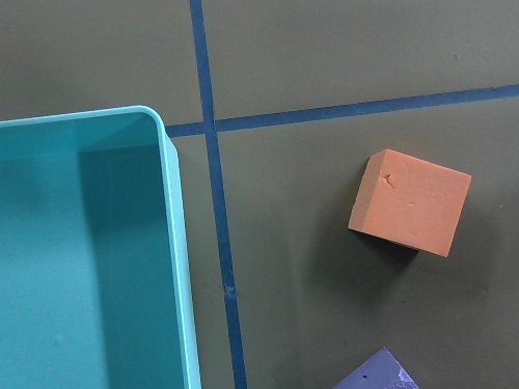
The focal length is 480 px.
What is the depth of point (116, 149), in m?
0.392
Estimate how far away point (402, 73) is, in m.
0.395
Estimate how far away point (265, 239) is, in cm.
39.4
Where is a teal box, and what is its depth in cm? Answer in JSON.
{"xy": [60, 329], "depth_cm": 39.0}
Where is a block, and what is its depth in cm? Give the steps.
Location: (410, 198)
Endpoints: (397, 242), (422, 159)
Size in the image = √((422 − 397)² + (242 − 159)²) = 87 px
Real size ≈ 6.0 cm
Depth = focal length × real size / size in the image = 480 × 6.0 / 87 = 33.1 cm
